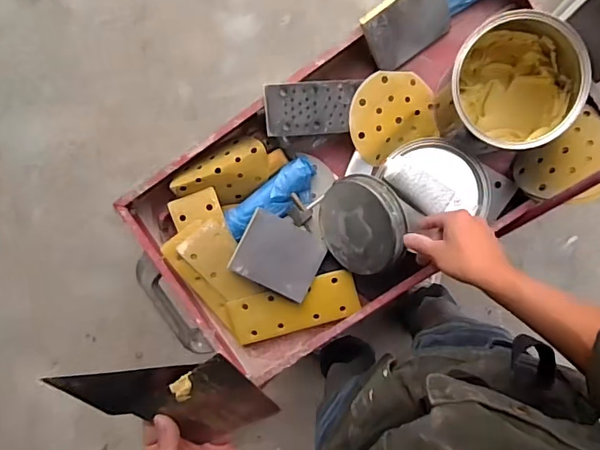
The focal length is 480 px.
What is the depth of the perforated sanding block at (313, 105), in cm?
68.3
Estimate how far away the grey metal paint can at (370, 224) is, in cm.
67.4
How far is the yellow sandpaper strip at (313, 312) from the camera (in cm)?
74.2
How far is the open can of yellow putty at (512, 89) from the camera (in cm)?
62.9
